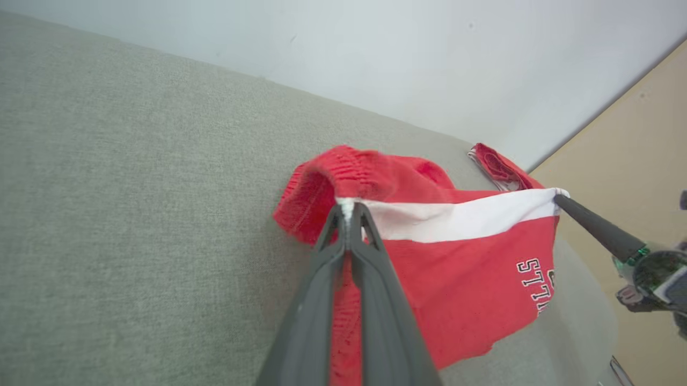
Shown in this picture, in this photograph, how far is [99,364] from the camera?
0.101 meters

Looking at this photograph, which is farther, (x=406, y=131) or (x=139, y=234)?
(x=406, y=131)

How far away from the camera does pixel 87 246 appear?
0.123m

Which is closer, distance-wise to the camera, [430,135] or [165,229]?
[165,229]

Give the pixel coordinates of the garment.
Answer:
(467, 258)

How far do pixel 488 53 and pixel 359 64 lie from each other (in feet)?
1.043

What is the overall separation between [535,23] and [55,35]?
0.821m

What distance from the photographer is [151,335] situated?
0.377ft

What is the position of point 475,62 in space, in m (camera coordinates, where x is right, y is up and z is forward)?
(0.325, 0.296, 0.613)

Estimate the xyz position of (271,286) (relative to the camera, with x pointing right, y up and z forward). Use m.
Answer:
(-0.040, -0.059, 0.154)

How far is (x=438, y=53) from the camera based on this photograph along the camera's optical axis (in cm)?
57.8

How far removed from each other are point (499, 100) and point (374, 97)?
1.232 feet

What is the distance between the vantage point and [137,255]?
0.431 feet

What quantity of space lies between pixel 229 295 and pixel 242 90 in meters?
0.217

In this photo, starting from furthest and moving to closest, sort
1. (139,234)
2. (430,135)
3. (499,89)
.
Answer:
(499,89) > (430,135) > (139,234)

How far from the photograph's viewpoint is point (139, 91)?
0.676ft

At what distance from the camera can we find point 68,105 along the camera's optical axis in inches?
6.59

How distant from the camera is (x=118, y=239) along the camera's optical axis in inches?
5.18
